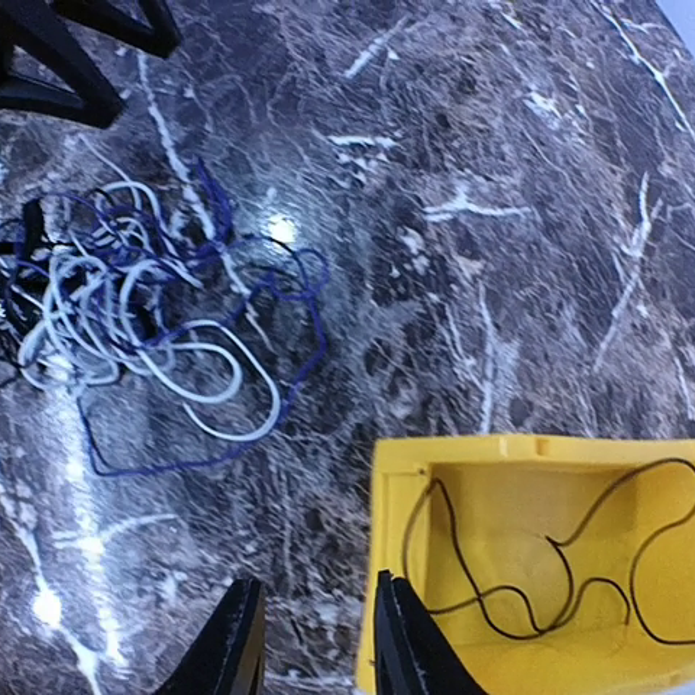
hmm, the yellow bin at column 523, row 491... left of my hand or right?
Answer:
Should be right.
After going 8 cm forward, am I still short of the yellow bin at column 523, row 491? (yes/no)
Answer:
Yes
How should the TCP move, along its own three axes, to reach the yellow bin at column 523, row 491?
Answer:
Move 10.9 cm right, 8.6 cm down and 12.4 cm forward.
